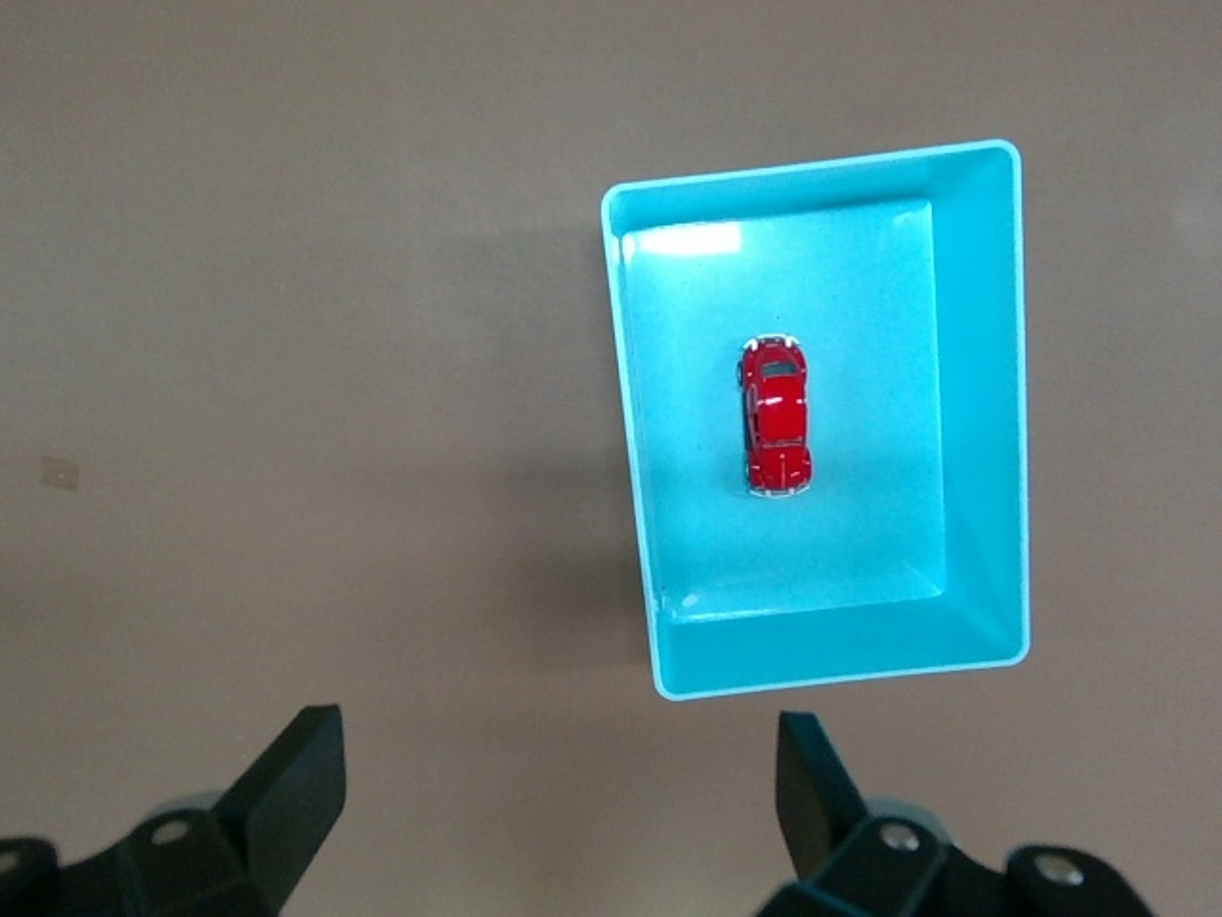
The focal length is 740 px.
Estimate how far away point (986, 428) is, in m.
0.481
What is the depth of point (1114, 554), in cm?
55.5
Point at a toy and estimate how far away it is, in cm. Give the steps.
Pixel: (770, 367)
Opposite edges: (770, 335), (780, 495)
Span in pixels = sqrt((780 - 770)^2 + (495 - 335)^2) = 160 px
Actual span: about 11.3 cm
Distance = focal length * actual span / span in pixels = 740 * 11.3 / 160 = 52.3 cm
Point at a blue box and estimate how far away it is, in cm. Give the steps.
Pixel: (881, 258)
Opposite edges: (629, 441), (1024, 399)
Span in pixels = sqrt((1024 - 629)^2 + (441 - 399)^2) = 397 px
Actual span: about 25.5 cm
Distance = focal length * actual span / span in pixels = 740 * 25.5 / 397 = 47.5 cm
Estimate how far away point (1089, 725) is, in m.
0.578
